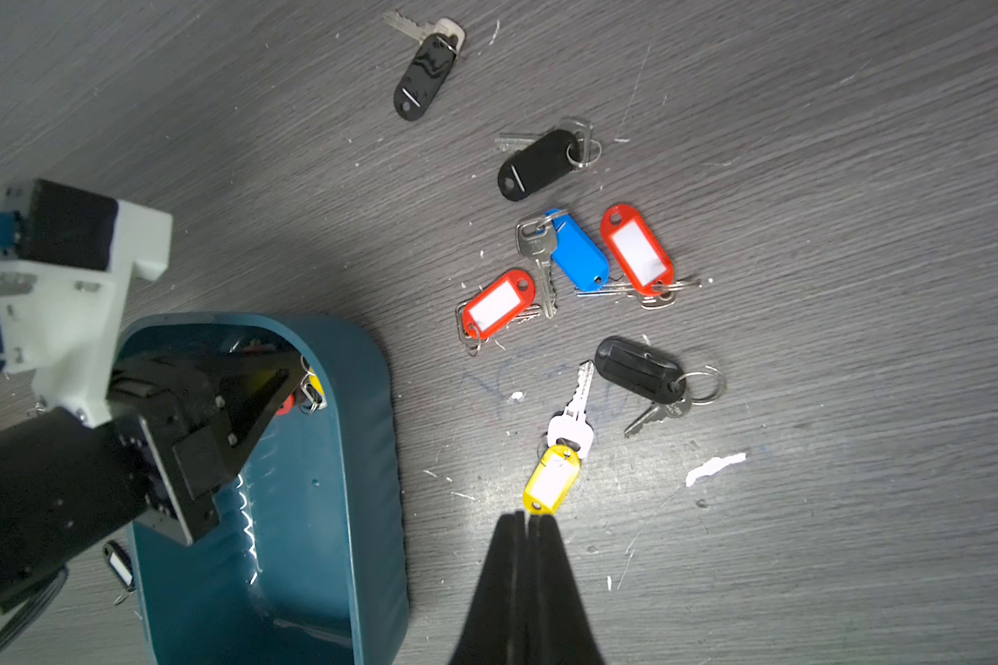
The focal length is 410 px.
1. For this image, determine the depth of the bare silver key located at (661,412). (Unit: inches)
Somewhere near 8.8 inches.
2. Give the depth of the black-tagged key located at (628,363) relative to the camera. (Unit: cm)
Somewhere near 22.4 centimetres.
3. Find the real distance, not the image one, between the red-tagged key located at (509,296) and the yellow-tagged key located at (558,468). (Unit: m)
About 0.097 metres.
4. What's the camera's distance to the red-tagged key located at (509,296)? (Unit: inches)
Its depth is about 9.4 inches.
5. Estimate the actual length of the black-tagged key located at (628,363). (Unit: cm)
Approximately 5.0 centimetres.
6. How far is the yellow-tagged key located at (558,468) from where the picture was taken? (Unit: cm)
Looks like 24.0 centimetres.
